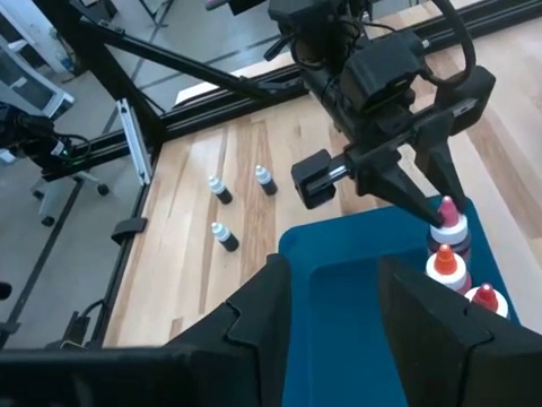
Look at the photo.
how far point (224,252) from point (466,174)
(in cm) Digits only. 31.5
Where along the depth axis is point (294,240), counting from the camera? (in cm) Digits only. 37.9
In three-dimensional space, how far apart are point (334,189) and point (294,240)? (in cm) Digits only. 8.0
